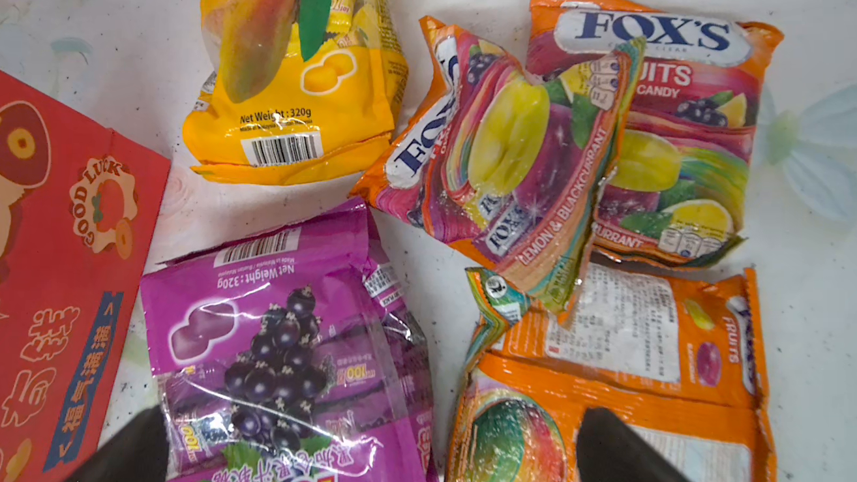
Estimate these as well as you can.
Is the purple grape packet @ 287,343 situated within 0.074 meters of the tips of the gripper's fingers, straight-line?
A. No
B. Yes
A
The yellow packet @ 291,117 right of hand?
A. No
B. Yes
A
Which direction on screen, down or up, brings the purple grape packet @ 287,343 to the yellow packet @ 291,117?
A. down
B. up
B
